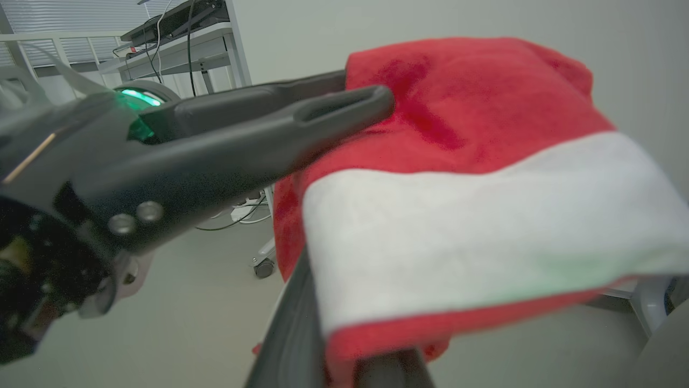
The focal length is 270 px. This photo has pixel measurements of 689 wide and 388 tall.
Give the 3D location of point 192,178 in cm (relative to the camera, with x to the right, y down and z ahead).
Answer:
(-3.7, -0.4, 6.5)

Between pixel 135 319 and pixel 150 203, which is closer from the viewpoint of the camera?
pixel 150 203

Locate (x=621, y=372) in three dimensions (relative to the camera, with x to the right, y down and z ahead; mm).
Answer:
(549, 349, 469)

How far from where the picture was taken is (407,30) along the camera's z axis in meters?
0.529

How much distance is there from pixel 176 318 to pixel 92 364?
21.8 cm

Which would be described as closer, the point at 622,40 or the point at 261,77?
the point at 622,40

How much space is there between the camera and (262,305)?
0.766m

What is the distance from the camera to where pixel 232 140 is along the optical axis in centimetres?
6.8

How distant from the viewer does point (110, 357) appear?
2.200 feet

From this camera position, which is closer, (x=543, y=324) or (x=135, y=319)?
(x=543, y=324)

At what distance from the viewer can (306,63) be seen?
666 millimetres

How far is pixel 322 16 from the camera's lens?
23.48 inches

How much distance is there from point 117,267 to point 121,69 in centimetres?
168.4

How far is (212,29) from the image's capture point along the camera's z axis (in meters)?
0.822

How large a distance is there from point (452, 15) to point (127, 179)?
594 mm

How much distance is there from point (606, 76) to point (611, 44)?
0.049 m

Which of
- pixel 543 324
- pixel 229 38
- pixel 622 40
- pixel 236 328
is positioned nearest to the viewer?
pixel 622 40

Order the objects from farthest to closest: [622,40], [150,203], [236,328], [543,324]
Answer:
[236,328]
[543,324]
[622,40]
[150,203]

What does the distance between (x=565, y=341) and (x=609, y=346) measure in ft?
0.276

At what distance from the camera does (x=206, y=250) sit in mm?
1074

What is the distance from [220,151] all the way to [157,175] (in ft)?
0.051

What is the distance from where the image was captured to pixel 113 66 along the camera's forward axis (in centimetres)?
123.9

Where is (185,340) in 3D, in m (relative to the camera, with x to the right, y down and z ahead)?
(-0.416, 0.394, 0.692)
